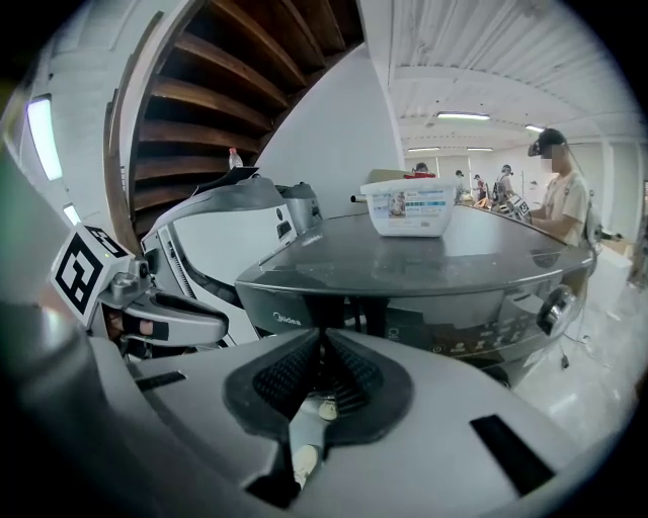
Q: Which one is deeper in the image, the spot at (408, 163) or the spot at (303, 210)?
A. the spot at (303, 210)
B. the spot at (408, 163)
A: B.
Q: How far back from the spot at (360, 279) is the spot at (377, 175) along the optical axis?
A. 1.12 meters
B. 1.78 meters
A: A.
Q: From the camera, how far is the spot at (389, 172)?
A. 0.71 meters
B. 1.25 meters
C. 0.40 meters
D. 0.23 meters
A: B.
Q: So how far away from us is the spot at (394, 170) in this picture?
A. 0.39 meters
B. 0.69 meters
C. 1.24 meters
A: C.
